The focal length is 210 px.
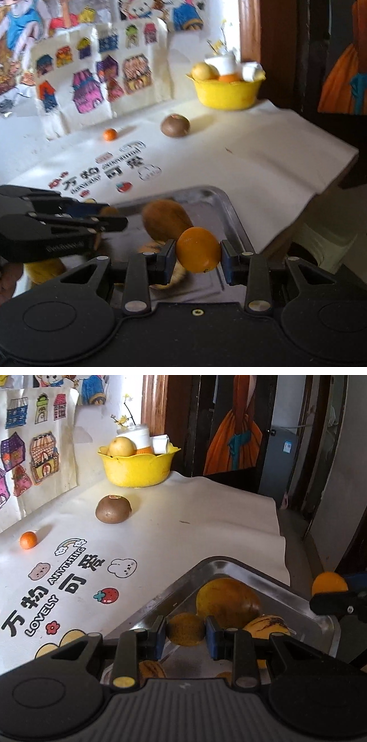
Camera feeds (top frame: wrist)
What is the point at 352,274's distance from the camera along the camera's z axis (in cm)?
67.7

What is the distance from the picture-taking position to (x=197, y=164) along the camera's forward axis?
382 millimetres

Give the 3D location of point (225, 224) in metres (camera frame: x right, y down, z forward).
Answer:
(0.052, 0.052, 0.261)

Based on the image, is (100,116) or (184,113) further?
(184,113)

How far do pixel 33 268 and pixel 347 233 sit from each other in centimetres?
73.9

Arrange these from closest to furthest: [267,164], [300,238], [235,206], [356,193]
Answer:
[235,206], [267,164], [300,238], [356,193]

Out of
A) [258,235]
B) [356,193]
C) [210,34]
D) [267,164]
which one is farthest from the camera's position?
[356,193]

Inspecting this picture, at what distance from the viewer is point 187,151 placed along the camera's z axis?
0.416 m

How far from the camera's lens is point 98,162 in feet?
1.420

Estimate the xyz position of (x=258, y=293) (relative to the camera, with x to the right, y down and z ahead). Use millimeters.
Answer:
(25, 36, 60)

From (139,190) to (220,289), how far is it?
0.691ft

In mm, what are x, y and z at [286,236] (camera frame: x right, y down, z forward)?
(135, 69, 249)

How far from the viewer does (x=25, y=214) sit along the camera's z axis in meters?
0.141

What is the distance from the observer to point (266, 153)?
382 millimetres

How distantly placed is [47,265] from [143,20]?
0.563 m

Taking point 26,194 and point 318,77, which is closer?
point 26,194

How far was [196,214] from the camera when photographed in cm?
28.7

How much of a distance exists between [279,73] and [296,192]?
0.511 m

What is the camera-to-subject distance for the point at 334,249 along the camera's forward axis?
49.8 centimetres

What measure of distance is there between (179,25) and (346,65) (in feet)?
2.279

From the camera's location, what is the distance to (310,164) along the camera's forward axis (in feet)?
1.132

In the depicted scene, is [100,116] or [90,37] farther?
[100,116]

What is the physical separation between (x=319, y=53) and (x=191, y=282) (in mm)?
854
